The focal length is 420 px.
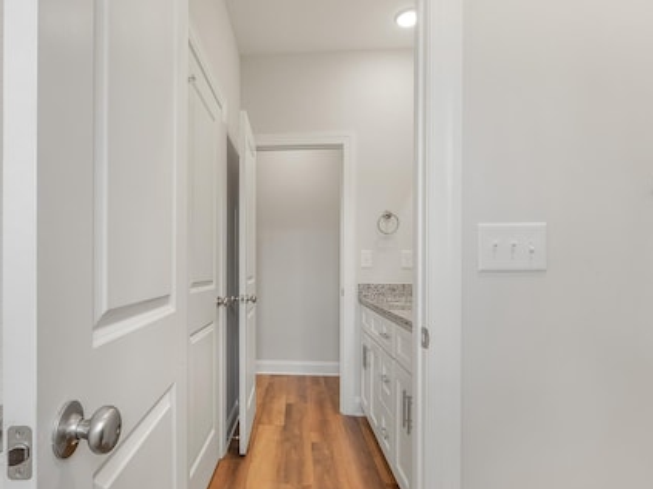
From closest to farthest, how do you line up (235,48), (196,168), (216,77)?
(196,168) < (216,77) < (235,48)

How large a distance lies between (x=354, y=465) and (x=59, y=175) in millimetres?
2293

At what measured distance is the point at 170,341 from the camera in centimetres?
80

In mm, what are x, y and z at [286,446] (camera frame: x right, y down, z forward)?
(-249, 1204, 2452)

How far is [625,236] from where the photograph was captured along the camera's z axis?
47.6 inches

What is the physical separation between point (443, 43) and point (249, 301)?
66.7 inches

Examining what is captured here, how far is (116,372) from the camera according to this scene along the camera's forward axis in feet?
1.81

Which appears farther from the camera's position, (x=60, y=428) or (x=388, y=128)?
(x=388, y=128)

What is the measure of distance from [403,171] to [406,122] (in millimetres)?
363

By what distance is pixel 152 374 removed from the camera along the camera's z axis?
2.29ft

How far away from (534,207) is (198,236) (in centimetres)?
120

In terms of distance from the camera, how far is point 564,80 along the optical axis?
120cm

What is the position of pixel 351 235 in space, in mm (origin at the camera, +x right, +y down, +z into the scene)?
(158, -63, 3211)

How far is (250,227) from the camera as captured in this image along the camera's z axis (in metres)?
2.54

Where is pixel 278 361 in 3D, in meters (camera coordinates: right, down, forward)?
(-0.49, 1.16, 4.11)

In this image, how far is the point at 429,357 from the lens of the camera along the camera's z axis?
1149mm

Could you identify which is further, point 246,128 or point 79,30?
point 246,128

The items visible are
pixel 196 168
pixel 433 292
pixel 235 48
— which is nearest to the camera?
pixel 433 292

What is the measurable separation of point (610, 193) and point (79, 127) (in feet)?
4.07

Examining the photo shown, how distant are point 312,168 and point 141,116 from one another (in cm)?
371

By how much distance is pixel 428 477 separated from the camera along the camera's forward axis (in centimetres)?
112

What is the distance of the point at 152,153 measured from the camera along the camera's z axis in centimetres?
72

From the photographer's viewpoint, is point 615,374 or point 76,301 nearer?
point 76,301
